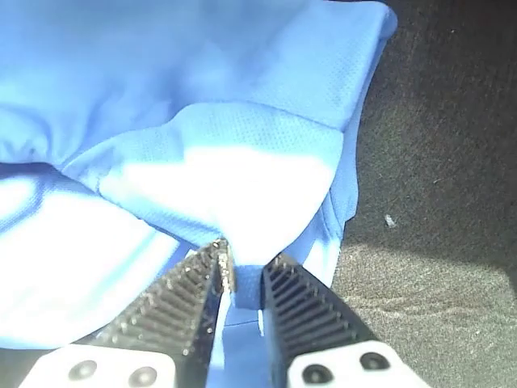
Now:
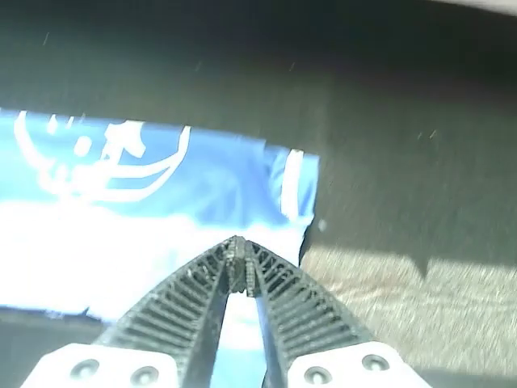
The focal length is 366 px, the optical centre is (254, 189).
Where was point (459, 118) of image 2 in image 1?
out of view
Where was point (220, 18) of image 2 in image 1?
out of view
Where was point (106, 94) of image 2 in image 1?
out of view
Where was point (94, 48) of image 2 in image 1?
out of view
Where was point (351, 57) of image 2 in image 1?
out of view
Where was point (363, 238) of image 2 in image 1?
[444, 242]
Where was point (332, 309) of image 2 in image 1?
on the gripper
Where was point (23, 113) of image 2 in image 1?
out of view
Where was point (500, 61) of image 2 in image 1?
out of view
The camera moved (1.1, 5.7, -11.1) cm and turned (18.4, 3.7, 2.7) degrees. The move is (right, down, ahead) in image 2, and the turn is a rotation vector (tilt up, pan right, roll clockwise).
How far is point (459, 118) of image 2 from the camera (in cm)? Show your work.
Match in image 1: out of view, so can't triangulate
Depth by eye ≈ 36.3 cm
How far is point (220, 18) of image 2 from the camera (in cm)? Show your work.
Match in image 1: out of view, so can't triangulate
Depth by eye ≈ 36.8 cm
